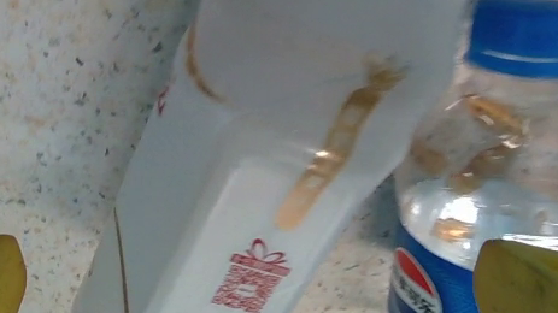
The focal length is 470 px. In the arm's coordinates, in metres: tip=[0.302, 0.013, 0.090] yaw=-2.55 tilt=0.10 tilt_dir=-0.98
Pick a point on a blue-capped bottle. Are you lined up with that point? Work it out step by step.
Blue-capped bottle: pixel (510, 160)
Going straight down, the gripper lands at: (247, 211)
Error right in the picture ≈ 0.089 m
Error up in the picture ≈ -0.015 m, after correcting for the viewing angle (in raw pixels, the point is above the landing spot)
Picture right, in the arm's axes = (cos(yaw), sin(yaw)) = (cos(-2.55), sin(-2.55)) = (-0.830, -0.558)
Picture up, in the arm's axes = (-sin(yaw), cos(yaw)) = (0.558, -0.830)
Move = error right · picture right + error up · picture up = 0.089 · (-0.830, -0.558) + (-0.015) · (0.558, -0.830) = (-0.082, -0.037) m
Target = tip + move = (0.302, 0.013) + (-0.082, -0.037) = (0.220, -0.024) m
Distance to move = √((-0.082)² + (-0.037)²) = 0.090 m
Lined up (within 0.02 m)? 0.090 ≥ 0.02, so no
